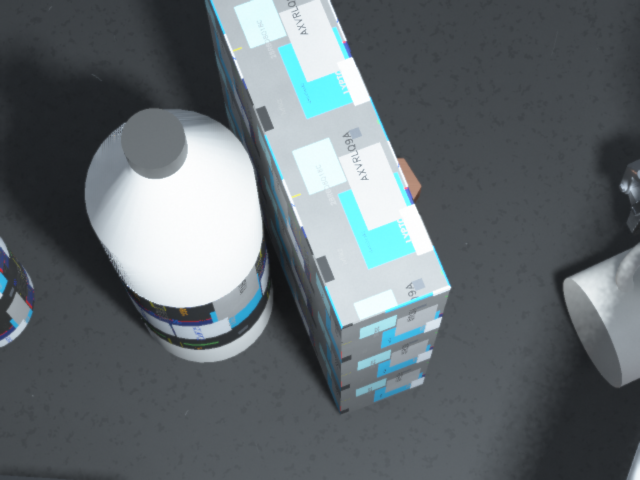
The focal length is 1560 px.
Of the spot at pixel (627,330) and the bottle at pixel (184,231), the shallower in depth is the bottle at pixel (184,231).
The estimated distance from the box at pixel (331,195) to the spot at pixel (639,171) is 19.5 centimeters.
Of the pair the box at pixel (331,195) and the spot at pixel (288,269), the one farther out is the spot at pixel (288,269).
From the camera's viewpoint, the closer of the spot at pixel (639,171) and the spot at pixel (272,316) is the spot at pixel (639,171).
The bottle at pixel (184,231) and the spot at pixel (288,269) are 20.9 centimeters apart.
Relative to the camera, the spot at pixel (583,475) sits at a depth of 99.3 centimeters.
